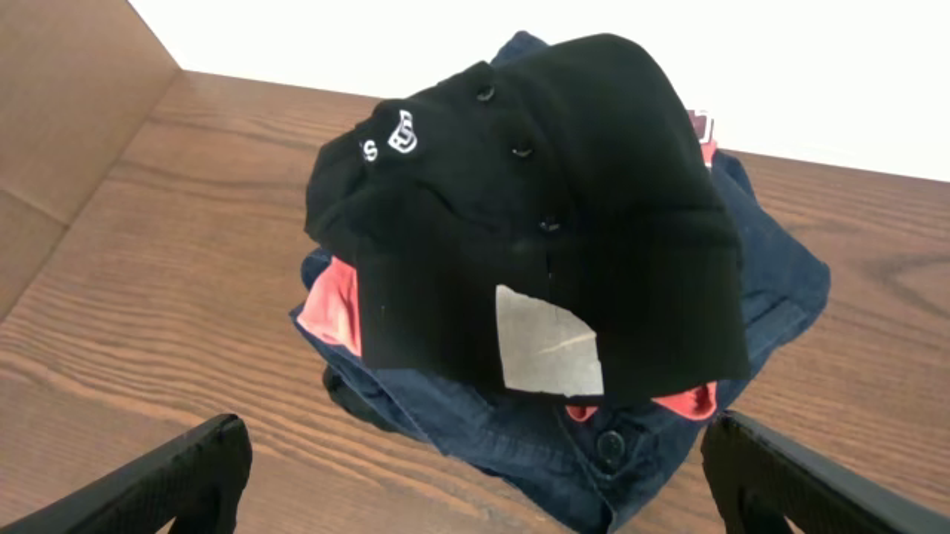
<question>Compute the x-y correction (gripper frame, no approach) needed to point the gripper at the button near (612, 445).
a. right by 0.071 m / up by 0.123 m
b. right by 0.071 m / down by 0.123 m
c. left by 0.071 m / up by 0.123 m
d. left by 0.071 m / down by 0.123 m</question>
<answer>b</answer>
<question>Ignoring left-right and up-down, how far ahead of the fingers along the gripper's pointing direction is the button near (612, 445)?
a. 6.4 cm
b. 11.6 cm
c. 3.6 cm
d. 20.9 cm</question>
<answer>b</answer>
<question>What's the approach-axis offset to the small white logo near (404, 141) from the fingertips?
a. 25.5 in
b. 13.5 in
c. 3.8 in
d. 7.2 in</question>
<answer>d</answer>
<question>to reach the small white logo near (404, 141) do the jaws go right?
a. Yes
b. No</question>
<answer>b</answer>
